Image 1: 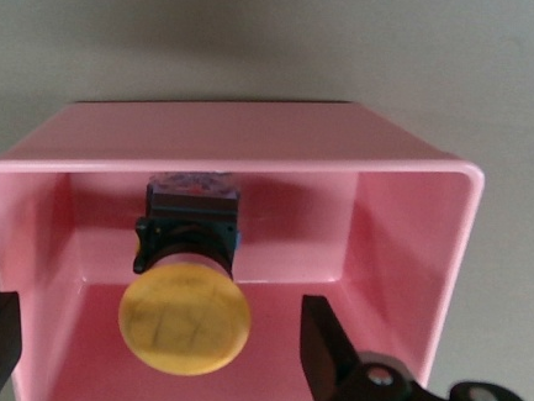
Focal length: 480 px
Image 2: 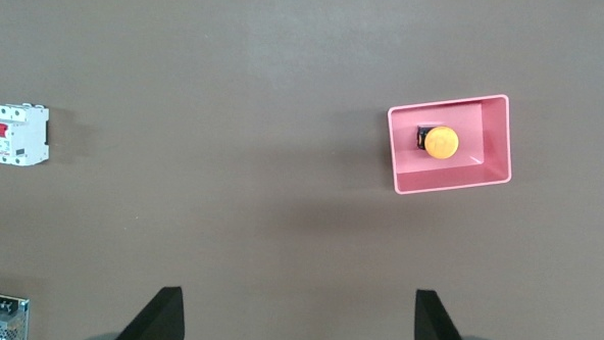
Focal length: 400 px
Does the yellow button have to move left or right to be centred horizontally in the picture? left
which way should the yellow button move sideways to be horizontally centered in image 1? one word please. right
